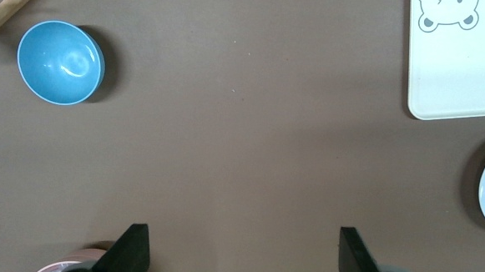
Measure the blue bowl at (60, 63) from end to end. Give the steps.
Actual span ≈ 13.7 cm
Edges: (35, 93), (84, 31)
Span in pixels = √((84 − 35)² + (93 − 31)²) = 79 px
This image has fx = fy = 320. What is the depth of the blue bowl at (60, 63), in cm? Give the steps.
Depth = focal length × actual span / span in pixels = 320 × 13.7 / 79 = 55.5 cm
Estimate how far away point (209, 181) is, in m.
0.622
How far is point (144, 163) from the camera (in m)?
0.614
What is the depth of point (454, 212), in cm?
63.7
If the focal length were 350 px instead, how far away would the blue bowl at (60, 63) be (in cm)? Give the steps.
Depth = focal length × actual span / span in pixels = 350 × 13.7 / 79 = 60.7 cm
